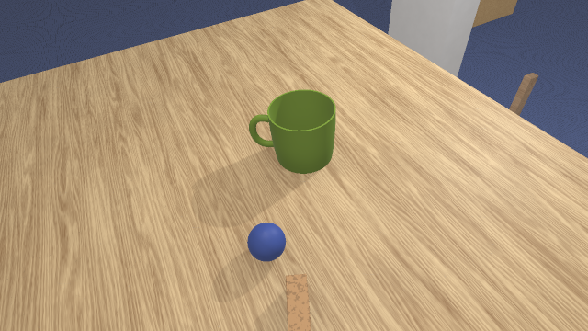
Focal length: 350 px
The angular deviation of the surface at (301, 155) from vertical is 3°.
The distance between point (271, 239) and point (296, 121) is 21.1 cm.
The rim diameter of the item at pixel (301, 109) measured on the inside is 8.5 cm.
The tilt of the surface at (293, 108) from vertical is 1°.
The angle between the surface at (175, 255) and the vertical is 90°.
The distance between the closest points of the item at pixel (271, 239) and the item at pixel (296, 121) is 10.2 cm.
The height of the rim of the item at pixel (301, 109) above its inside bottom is 7.5 cm.
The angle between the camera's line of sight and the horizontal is 46°.
